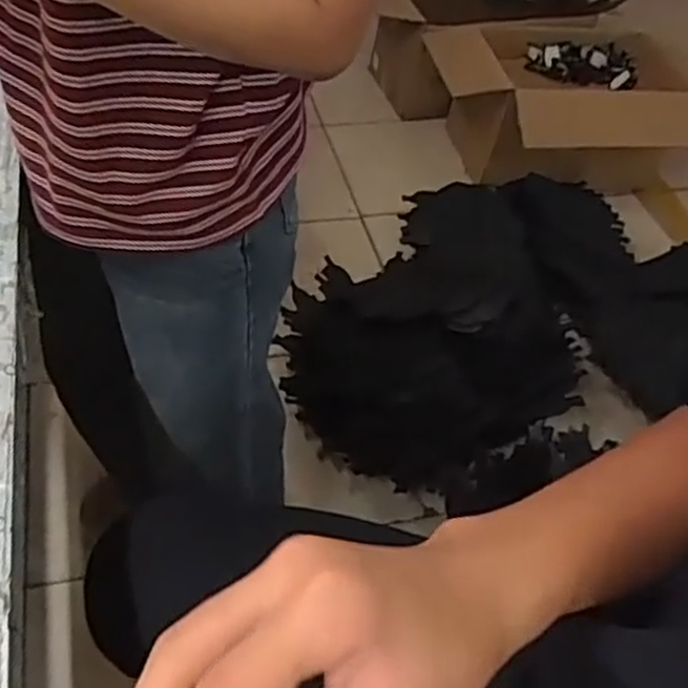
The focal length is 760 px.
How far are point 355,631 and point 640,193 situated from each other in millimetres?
2195

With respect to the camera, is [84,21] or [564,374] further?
[564,374]

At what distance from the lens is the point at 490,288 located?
5.249ft

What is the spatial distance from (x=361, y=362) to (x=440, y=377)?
0.146 metres

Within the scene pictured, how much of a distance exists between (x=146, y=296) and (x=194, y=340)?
0.069 metres

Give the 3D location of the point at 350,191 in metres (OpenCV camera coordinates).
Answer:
(0.017, -0.419, 2.071)

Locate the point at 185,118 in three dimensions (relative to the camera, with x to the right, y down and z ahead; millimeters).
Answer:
(-120, -170, 555)

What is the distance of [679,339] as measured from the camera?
1613 mm

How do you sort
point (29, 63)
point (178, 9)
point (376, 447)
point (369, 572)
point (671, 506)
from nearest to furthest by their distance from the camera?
point (369, 572), point (671, 506), point (178, 9), point (29, 63), point (376, 447)

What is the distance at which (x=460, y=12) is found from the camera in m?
2.119

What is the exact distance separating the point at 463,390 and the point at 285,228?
797 millimetres

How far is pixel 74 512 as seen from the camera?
134.4 centimetres

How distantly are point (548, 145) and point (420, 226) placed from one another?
426mm

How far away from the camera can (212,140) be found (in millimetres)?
569

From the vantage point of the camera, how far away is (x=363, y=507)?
4.847 feet

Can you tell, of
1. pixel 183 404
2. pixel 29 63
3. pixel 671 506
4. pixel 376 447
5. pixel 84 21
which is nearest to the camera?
pixel 671 506

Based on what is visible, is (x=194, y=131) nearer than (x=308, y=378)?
Yes

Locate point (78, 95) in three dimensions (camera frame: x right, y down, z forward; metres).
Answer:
(-0.191, -0.179, 0.523)

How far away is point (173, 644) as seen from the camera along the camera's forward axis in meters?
0.255

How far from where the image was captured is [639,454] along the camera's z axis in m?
0.397

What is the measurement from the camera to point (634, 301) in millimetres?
1698

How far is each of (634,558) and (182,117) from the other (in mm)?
412
